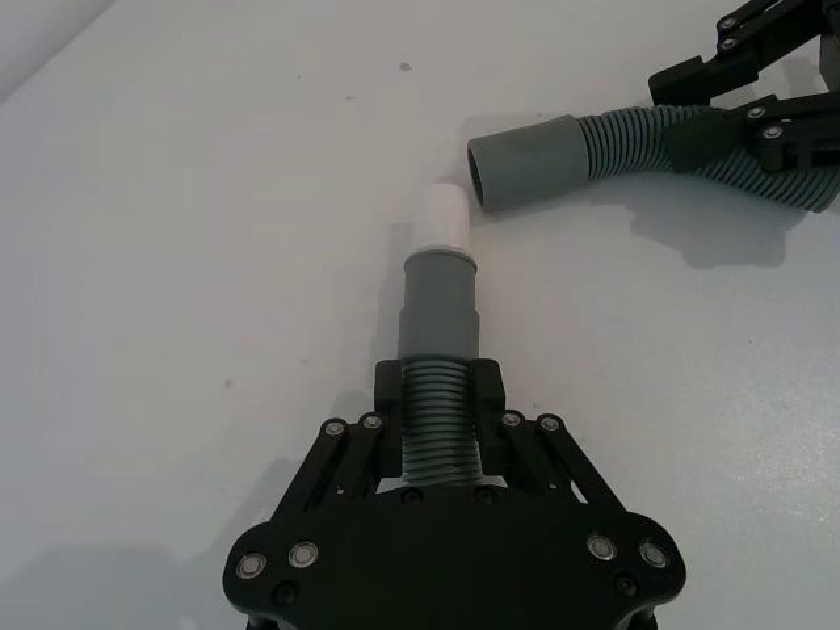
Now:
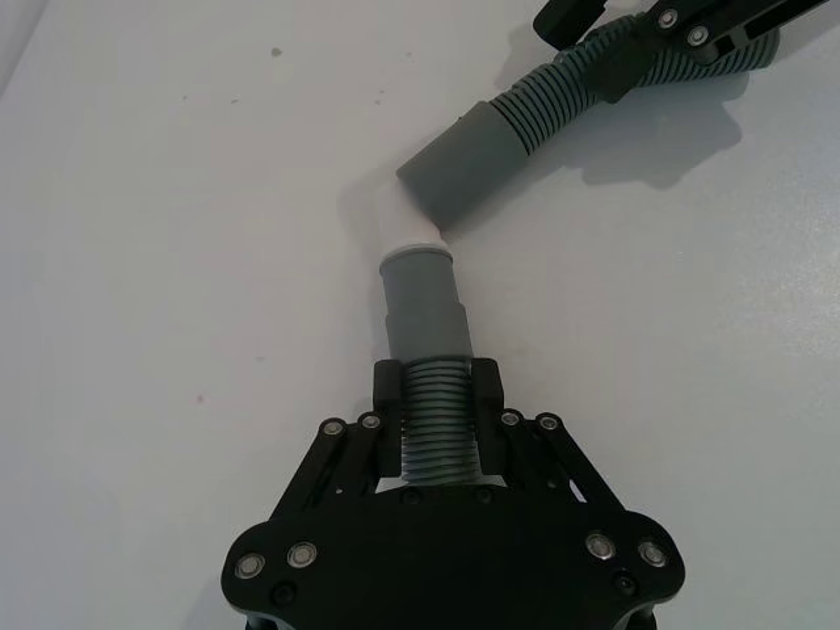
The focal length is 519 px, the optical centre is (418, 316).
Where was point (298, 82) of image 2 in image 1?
[422, 103]
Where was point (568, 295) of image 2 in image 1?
[648, 400]
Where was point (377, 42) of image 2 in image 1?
[511, 93]
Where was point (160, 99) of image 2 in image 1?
[275, 71]
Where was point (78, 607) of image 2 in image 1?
[24, 562]
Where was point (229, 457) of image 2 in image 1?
[243, 451]
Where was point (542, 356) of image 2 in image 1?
[609, 452]
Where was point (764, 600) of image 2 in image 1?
out of view
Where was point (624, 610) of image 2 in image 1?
on the gripper
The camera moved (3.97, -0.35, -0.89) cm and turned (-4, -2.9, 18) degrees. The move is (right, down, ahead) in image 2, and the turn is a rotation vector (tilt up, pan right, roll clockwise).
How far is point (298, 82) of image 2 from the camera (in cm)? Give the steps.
Same point in image 1: (422, 103)
Lens distortion: small
With the camera's turn undone = (422, 103) rotated by (4, 2.9, -18) degrees = (375, 66)
Disparity in x = 375 - 298 = 77 px
Pixels from centre = 375 - 418 = -43 px
Depth = (focal length * move right - pixels from centre * move ahead) / disparity = (519 * 3.97 - (-43) * (-0.89)) / 77 = (2060.43 - 38.27) / 77 = 2022.16 / 77 = 26.3 cm
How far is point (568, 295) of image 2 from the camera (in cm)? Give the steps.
Same point in image 1: (648, 400)
Lens distortion: small
With the camera's turn undone = (648, 400) rotated by (4, 2.9, -18) degrees = (688, 285)
Disparity in x = 688 - 568 = 120 px
Pixels from centre = 688 - 418 = 270 px
Depth = (focal length * move right - pixels from centre * move ahead) / disparity = (519 * 3.97 - 270 * (-0.89)) / 120 = (2060.43 - (-240.3)) / 120 = 2300.73 / 120 = 19.2 cm
